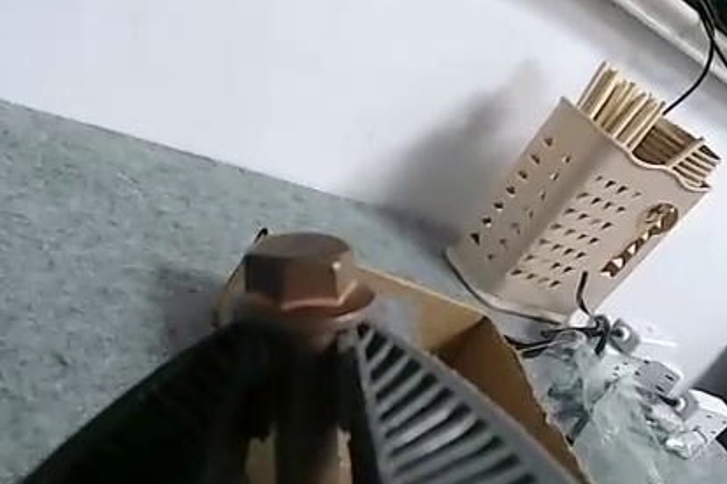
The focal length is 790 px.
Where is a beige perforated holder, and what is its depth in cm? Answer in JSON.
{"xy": [578, 207], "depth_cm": 60.5}
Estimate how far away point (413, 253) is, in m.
0.621
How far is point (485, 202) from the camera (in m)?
0.664
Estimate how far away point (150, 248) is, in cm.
41.7
